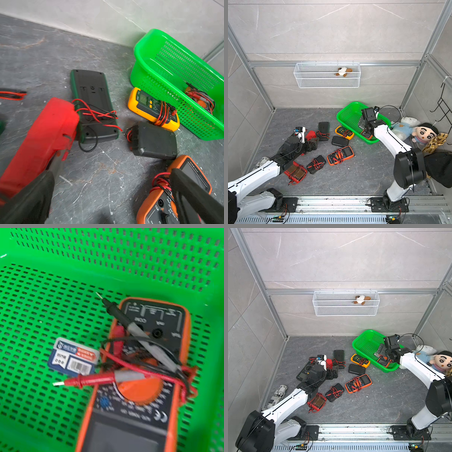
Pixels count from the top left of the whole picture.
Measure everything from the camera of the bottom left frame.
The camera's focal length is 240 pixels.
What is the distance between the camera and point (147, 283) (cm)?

27.5 centimetres

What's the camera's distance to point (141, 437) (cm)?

20.4 centimetres

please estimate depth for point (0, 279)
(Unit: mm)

306 millimetres

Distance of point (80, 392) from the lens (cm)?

26.3 centimetres

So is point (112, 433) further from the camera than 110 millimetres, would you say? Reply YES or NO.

YES

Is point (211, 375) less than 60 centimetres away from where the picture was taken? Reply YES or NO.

YES

